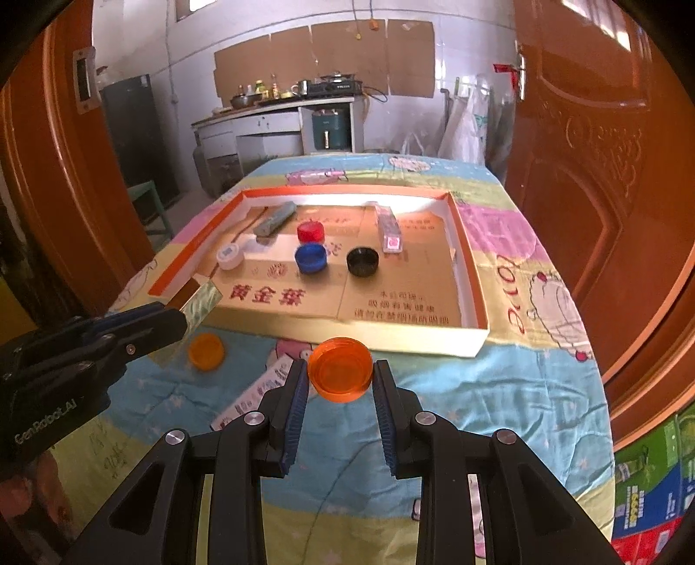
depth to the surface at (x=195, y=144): 7ft
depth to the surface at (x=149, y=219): 7ft
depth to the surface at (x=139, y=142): 5ft
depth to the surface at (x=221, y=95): 6ft
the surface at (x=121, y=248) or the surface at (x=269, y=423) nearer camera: the surface at (x=269, y=423)
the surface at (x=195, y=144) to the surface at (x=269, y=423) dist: 9ft
